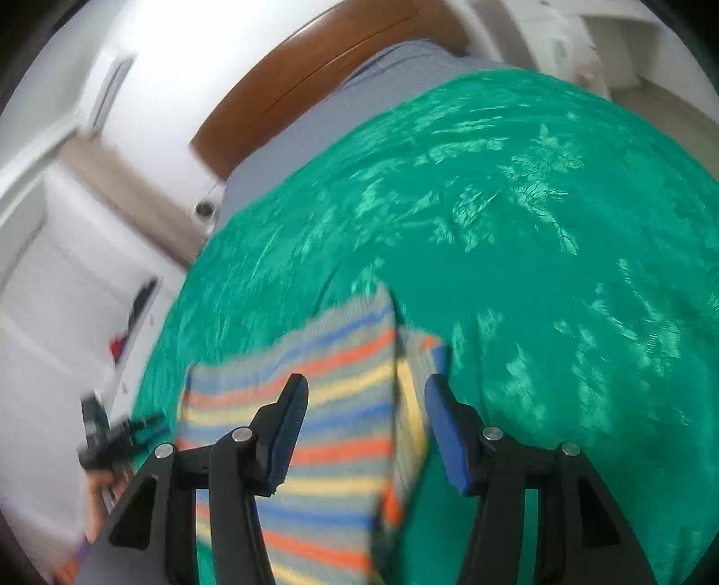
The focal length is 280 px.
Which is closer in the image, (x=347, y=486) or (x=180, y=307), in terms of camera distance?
(x=347, y=486)

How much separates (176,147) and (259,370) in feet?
6.993

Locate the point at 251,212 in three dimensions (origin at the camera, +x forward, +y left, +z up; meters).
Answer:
(0.891, 0.402, 0.344)

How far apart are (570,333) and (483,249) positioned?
0.341 feet

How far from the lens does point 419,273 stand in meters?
0.246

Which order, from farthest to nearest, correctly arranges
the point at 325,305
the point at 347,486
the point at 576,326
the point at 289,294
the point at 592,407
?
the point at 289,294 → the point at 325,305 → the point at 347,486 → the point at 576,326 → the point at 592,407

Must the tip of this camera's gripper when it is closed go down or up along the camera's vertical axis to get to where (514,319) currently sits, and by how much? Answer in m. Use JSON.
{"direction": "up", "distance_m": 0.029}

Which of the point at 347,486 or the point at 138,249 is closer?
the point at 347,486

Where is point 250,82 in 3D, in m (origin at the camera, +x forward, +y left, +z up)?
(1.095, 0.650, 1.302)

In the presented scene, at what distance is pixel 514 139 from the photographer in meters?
0.250

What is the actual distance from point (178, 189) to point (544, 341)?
2.571 metres

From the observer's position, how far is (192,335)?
578 mm

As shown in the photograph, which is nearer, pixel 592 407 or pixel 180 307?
pixel 592 407

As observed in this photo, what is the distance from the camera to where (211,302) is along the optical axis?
1.968ft

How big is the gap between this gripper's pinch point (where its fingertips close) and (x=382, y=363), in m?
0.075

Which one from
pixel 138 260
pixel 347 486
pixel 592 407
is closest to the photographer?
pixel 592 407

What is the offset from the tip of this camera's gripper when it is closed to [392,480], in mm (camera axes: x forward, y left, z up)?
(24, -17, -74)

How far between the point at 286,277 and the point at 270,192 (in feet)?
2.139

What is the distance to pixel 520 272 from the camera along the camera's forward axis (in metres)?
0.181

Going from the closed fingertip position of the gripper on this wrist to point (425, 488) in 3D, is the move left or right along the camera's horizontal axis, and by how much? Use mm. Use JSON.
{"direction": "right", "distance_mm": 38}

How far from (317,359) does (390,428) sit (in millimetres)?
106

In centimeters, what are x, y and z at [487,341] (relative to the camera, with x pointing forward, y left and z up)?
(17.4, -8.4, -2.2)

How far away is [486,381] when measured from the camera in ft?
0.530

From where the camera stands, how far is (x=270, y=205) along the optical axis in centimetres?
76.2

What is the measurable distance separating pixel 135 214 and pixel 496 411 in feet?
8.526

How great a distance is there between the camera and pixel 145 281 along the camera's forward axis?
186.8cm

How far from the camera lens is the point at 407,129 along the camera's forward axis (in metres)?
0.464
